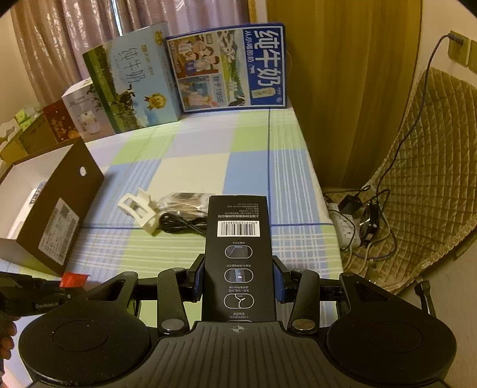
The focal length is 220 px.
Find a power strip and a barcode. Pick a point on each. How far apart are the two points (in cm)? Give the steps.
Power strip: pixel (347, 227), depth ≈ 61.2 cm
Barcode: pixel (238, 229), depth ≈ 13.3 cm
Offset across the image ≈ 33.1 cm
Depth offset = 61.2 − 13.3 = 47.9 cm
Distance = √(offset across the image² + depth offset²) = √(33.1² + 47.9²) = 58.2 cm
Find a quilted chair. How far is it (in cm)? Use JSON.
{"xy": [423, 167], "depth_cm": 47.7}
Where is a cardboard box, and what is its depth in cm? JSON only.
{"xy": [56, 205], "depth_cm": 29.1}
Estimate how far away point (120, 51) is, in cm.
37.7
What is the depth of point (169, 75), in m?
0.473
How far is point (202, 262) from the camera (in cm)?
12.0
